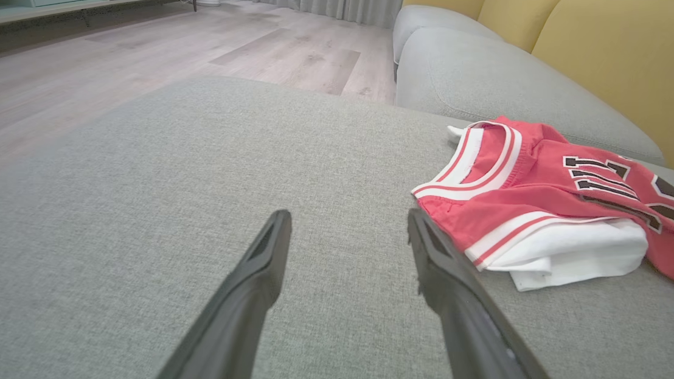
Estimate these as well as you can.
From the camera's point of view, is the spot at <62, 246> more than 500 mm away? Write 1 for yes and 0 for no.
0

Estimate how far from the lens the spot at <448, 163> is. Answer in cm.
It's roughly 31 cm from the lens.

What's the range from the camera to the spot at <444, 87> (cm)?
I'd say 68 cm.

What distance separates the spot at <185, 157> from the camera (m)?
Estimated at 0.27 m.

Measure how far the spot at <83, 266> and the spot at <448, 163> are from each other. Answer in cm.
I'd say 31 cm.

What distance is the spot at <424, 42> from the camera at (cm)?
Estimated at 115 cm.

